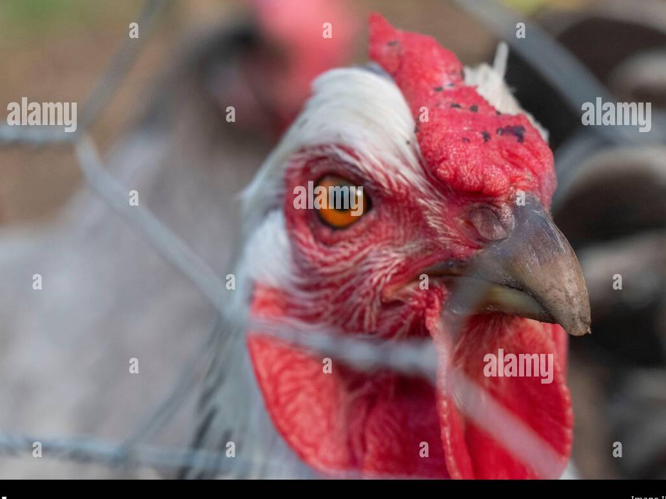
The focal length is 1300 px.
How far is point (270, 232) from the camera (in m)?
0.261
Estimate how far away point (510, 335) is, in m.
0.245
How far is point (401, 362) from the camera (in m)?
0.252
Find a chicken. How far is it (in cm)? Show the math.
Location: (376, 271)
Edges: (362, 472), (443, 49)
Span in pixels = √((443 - 362)² + (472 - 49)²) = 431 px
Physical span ≈ 8.2 cm
Depth = focal length × physical span / span in pixels = 1300 × 8.2 / 431 = 24.7 cm
